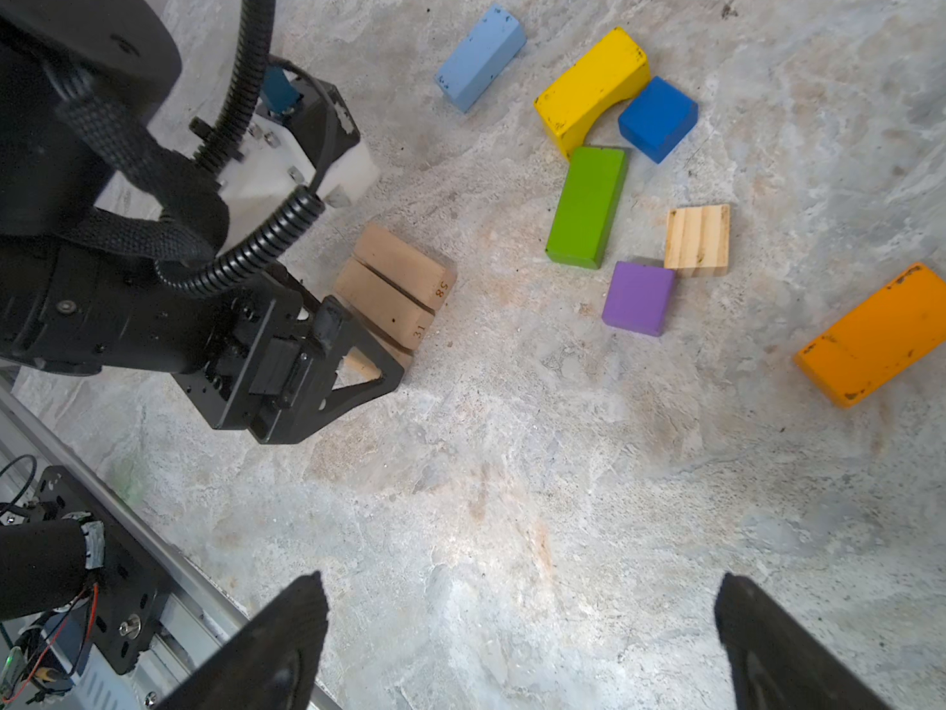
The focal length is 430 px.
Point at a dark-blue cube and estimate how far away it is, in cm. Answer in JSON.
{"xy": [657, 118], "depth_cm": 22.9}
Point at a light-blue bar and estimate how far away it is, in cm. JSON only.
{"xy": [481, 56], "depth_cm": 28.2}
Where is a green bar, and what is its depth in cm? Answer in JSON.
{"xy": [587, 207], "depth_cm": 23.7}
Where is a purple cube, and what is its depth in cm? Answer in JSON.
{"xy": [638, 298], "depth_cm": 21.8}
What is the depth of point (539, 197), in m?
0.266
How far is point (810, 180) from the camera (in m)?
0.211
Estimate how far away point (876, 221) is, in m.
0.199
